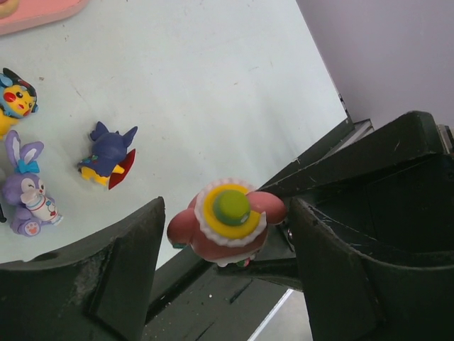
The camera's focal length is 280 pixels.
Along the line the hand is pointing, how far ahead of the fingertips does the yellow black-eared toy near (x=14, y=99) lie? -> 12.5 centimeters
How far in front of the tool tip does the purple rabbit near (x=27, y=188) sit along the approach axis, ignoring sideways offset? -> 6.3 centimeters
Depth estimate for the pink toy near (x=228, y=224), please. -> 12.1 centimeters
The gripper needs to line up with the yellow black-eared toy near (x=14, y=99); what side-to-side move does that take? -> Left by 18.9 centimeters
